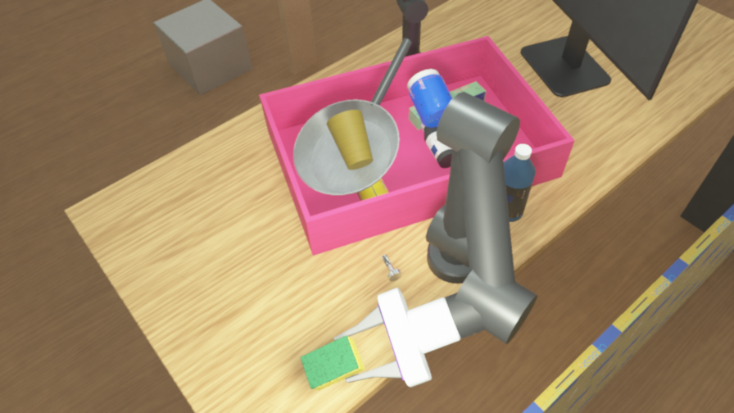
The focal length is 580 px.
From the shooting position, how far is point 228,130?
1.46 m

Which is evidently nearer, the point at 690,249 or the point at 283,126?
the point at 690,249

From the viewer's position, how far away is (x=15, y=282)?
2.20m

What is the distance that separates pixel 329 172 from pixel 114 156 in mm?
1687

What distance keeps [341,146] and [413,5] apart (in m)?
0.43

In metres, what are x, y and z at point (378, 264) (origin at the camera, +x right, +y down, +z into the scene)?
(0.025, 0.120, 1.200)

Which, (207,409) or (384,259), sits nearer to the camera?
(207,409)

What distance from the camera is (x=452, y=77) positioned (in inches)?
59.84

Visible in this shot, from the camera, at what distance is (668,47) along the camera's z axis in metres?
1.18

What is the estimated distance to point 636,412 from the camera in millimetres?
1823

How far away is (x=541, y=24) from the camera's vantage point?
1.69 metres

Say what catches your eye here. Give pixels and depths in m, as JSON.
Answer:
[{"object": "bottle", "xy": [518, 180], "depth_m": 1.148}, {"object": "pan", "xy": [325, 155], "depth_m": 1.303}, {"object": "monitor", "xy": [621, 38], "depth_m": 1.310}, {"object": "jar", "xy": [429, 96], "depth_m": 1.313}]

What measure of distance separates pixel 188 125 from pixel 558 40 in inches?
68.78

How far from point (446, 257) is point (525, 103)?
1.522 feet

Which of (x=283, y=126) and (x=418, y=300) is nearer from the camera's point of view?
(x=418, y=300)

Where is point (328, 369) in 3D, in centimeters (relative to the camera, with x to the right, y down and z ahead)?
(-6.2, 26.1, 91.8)

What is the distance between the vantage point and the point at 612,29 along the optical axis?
133.0 cm

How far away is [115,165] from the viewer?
2.56 m
